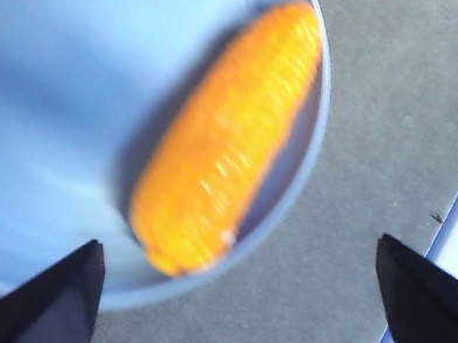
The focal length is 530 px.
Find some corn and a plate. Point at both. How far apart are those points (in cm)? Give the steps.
Corn: at (228, 143), depth ≈ 24.4 cm
Plate: at (14, 78), depth ≈ 24.2 cm
Gap across the image ≈ 10.2 cm
Depth gap = 24.4 - 24.2 = 0.2 cm
Straight-line distance = √(gap across the image² + depth gap²) = √(10.2² + 0.2²) = 10.2 cm
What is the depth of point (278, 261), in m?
0.325
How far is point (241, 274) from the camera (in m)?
0.316
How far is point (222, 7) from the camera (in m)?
0.289
